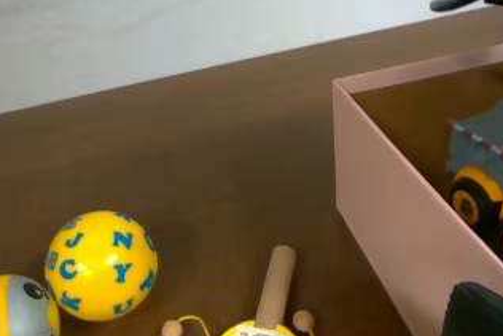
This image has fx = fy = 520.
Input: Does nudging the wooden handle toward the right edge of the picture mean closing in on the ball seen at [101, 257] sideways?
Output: no
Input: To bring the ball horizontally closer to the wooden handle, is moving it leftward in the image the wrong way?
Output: yes
